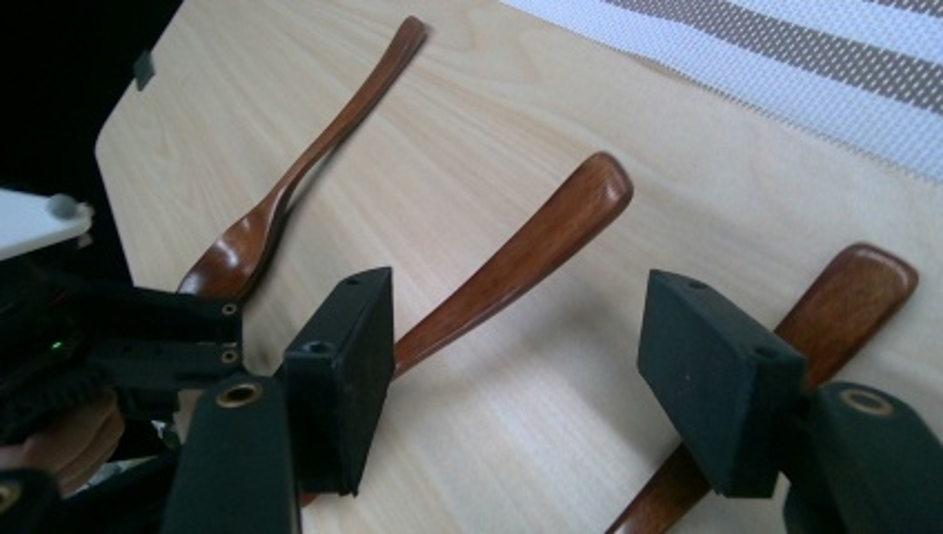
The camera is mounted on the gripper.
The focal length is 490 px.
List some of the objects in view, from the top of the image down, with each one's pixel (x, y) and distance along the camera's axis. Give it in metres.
striped woven placemat: [866, 76], 0.125 m
brown wooden spoon: [234, 263], 0.234 m
brown wooden spoon: [864, 285], 0.107 m

